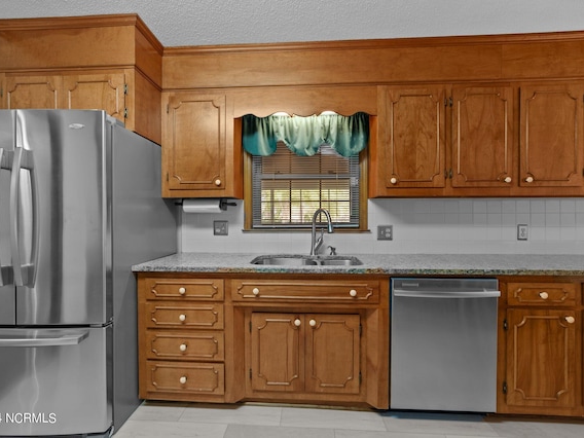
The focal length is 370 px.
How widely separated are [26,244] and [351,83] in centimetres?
217

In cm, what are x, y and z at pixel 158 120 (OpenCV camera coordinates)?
(-95, -70, 262)

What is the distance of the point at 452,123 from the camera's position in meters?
2.48

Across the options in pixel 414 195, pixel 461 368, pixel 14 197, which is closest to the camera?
pixel 14 197

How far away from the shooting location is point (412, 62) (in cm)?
251

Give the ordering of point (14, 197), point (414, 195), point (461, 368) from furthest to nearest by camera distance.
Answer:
point (414, 195) → point (461, 368) → point (14, 197)

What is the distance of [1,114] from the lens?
6.23ft

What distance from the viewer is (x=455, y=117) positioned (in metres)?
2.48

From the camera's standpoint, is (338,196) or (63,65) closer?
(63,65)

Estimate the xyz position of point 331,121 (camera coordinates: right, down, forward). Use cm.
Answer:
(30, -75, 281)

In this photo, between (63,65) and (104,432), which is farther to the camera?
(63,65)

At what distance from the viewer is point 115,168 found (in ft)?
6.63

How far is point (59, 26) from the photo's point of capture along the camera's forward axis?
2.30 m

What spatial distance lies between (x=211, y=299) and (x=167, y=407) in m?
0.76

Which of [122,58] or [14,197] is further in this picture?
[122,58]

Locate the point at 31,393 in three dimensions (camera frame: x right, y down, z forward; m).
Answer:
(-1.37, 0.91, 1.93)

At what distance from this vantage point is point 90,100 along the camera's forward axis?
7.62ft

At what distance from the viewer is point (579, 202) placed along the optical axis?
2769 mm

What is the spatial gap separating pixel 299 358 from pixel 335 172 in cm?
144

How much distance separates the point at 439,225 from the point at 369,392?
1.36m

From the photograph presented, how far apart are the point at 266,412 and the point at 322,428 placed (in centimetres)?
37

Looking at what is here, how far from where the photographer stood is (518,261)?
8.03 feet

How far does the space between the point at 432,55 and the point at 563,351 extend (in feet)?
6.62
